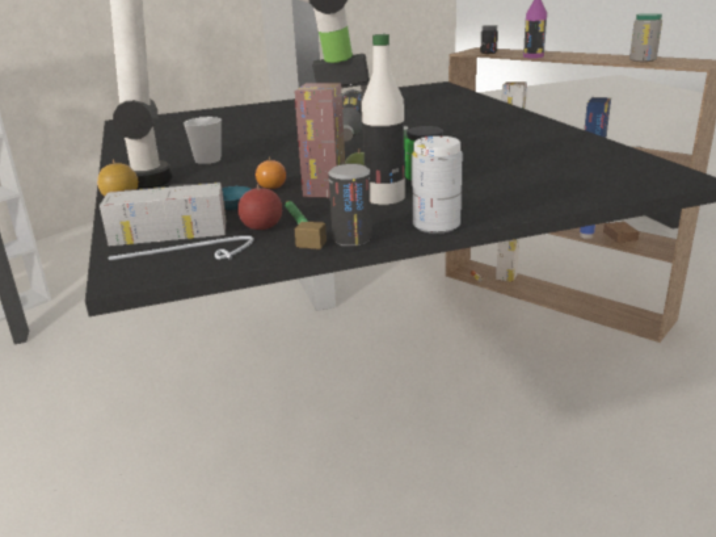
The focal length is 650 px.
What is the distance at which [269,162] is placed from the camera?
4.356ft

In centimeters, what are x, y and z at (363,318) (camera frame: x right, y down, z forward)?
(2.2, 19.0, 249.4)

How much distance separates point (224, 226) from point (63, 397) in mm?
1297

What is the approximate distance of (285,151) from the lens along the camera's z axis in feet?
5.256

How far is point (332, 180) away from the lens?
102.9cm

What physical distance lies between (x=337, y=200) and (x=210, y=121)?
2.179 ft

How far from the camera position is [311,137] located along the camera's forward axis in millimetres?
1240

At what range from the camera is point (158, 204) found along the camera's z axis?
109.5 cm

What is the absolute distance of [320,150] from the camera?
1247 mm

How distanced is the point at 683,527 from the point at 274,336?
1.403 meters

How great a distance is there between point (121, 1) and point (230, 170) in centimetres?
41.1

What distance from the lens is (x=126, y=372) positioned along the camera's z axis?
2229mm

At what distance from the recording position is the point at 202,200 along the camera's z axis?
110.4cm

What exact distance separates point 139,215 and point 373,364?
4.146ft

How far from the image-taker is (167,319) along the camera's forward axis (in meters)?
2.544

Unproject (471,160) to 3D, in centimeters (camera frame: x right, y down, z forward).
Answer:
(25.3, -24.0, 146.5)

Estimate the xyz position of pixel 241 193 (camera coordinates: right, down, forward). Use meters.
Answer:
(-0.230, -0.147, 1.284)

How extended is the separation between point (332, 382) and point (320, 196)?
98.6cm
